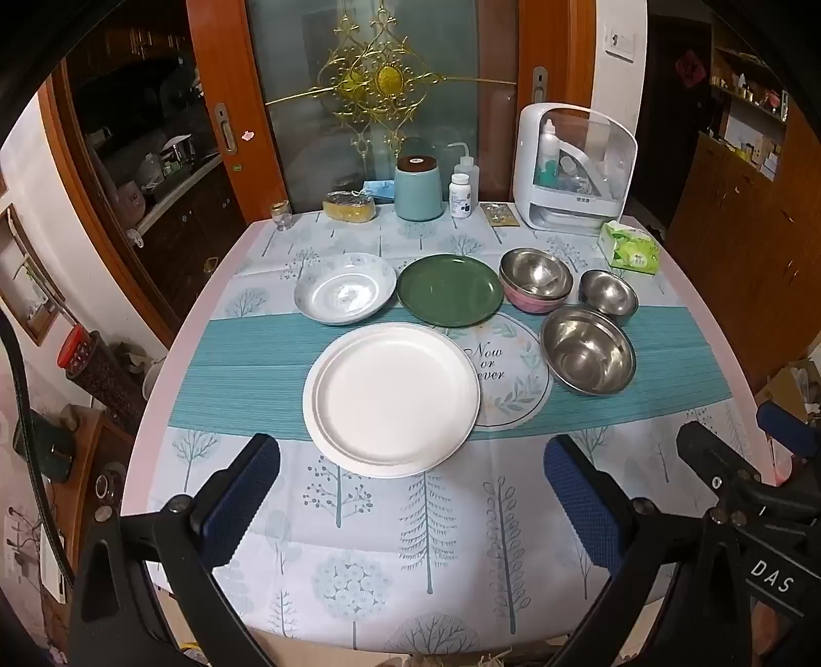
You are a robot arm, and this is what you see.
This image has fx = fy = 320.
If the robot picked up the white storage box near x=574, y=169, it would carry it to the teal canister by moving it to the left in the frame.
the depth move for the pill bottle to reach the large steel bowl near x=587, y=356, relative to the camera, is closer
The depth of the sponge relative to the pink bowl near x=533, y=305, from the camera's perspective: farther.
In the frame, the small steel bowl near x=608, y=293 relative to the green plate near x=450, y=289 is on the right.
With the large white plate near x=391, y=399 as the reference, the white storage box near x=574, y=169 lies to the right in the picture.
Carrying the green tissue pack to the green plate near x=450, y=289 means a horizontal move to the left in the frame.
